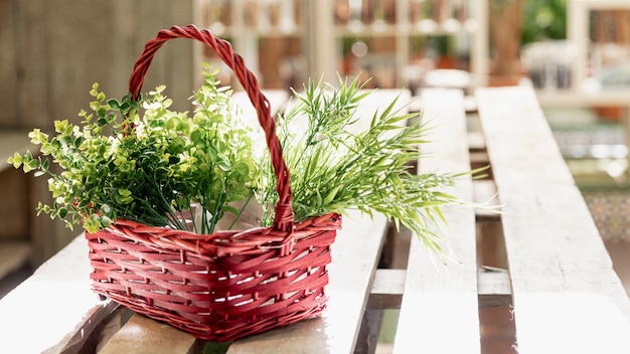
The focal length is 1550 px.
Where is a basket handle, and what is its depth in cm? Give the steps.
Pixel: (252, 92)
Edge pixels: (169, 29), (294, 218)
Size in the image = √((294 − 169)² + (218 − 29)²) = 227 px
Real size ≈ 21.6 cm
Distance from the camera = focal length × real size / size in the image = 1550 × 21.6 / 227 = 147.5 cm
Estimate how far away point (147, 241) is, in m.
1.493
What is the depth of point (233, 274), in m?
1.488
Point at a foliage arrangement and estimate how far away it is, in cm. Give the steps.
Pixel: (234, 163)
Edge pixels: (9, 159), (452, 175)
Size in the image = √((452 − 9)² + (175 − 159)²) = 443 px
Real size ≈ 44.6 cm
Distance from the camera = focal length × real size / size in the image = 1550 × 44.6 / 443 = 156.0 cm
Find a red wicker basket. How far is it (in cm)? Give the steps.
Pixel: (218, 260)
Edge pixels: (191, 25), (230, 339)
Size in the image = √((230 − 191)² + (339 − 25)²) = 316 px
Real size ≈ 31.1 cm
Distance from the camera = focal length × real size / size in the image = 1550 × 31.1 / 316 = 152.5 cm
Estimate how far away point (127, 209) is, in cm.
152.3
